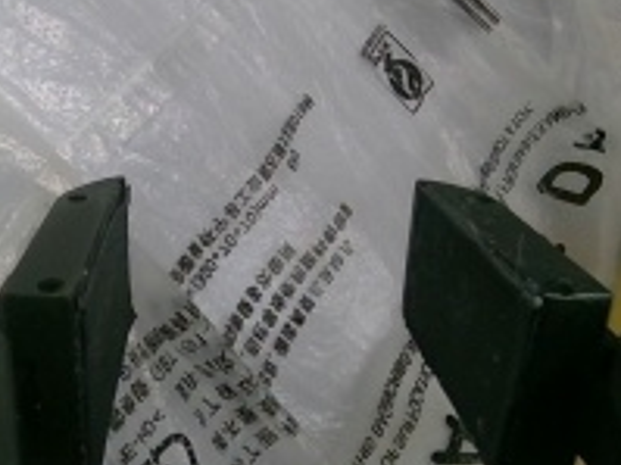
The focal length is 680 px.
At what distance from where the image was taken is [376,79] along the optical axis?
0.183 metres

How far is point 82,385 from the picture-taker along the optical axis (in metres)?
0.074

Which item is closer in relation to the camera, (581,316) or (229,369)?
(581,316)

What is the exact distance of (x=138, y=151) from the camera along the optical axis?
135 millimetres

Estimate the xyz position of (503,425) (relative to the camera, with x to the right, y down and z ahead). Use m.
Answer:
(0.023, 0.024, 0.088)

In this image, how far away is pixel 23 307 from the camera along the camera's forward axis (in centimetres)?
7.1

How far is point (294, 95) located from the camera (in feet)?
0.535

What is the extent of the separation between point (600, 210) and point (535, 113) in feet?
0.113

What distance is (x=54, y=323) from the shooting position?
7.1cm

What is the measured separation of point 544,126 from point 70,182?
15.1 centimetres

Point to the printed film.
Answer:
(260, 304)

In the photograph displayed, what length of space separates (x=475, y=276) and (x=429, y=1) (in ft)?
0.433

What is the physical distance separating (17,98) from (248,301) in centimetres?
6.2

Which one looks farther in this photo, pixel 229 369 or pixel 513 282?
pixel 229 369

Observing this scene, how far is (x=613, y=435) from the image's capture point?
0.262ft

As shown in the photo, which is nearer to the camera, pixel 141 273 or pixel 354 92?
pixel 141 273

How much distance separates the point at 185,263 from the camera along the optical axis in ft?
0.449

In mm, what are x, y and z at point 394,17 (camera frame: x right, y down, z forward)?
(23, -60, 193)
